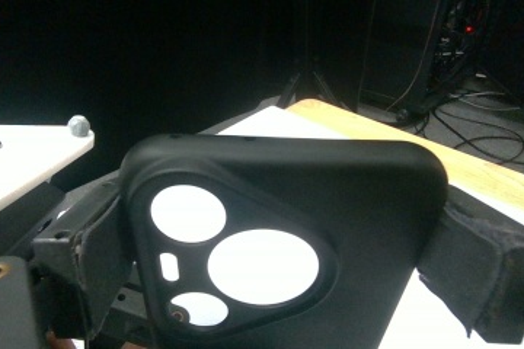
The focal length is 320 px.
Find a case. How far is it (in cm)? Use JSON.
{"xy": [280, 240], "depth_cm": 7.9}
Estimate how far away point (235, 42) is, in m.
1.274
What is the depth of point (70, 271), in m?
0.064
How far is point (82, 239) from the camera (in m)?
0.065
